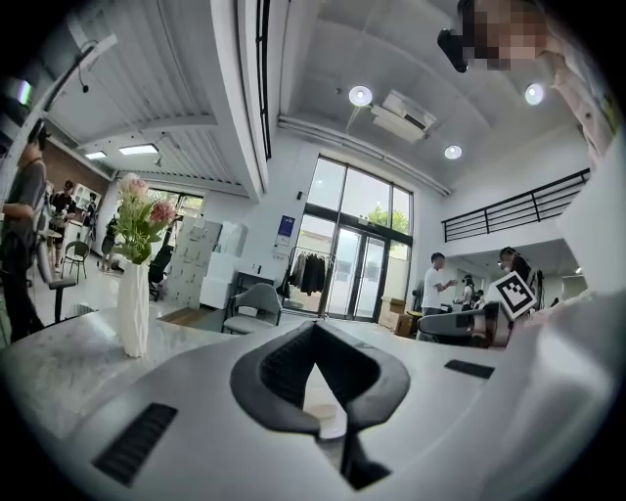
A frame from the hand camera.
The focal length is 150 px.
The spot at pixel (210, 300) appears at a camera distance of 229 cm.
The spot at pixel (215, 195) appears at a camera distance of 303 cm.
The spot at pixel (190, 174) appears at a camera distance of 276 cm.
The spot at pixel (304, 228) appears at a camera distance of 362 cm.
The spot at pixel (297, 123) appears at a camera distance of 334 cm.
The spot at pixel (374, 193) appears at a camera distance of 423 cm.
